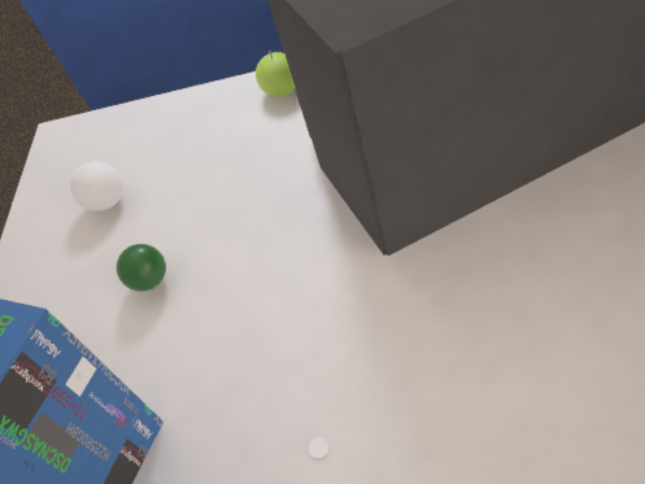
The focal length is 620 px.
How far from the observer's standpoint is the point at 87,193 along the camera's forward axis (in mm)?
814

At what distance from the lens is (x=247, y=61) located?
1.21m

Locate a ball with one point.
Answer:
[96,186]

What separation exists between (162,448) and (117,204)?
0.38 metres

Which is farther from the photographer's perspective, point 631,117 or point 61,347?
point 631,117

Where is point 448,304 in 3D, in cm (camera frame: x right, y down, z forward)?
(13.2, 6.5, 64.4)

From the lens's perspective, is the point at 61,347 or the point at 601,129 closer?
the point at 61,347

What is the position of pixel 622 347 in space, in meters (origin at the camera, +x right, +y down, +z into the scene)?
(0.282, 0.099, 0.572)

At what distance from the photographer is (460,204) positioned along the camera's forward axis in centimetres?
69.4

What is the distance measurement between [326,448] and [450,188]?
0.987 ft

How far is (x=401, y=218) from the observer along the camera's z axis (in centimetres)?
66.7

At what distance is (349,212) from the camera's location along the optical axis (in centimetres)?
75.7

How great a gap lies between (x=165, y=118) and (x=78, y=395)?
1.824 ft

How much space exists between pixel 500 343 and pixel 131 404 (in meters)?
0.36

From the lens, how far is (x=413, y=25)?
0.51 m

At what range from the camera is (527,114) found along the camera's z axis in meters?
0.64

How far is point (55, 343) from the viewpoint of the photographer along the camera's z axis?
0.48 m
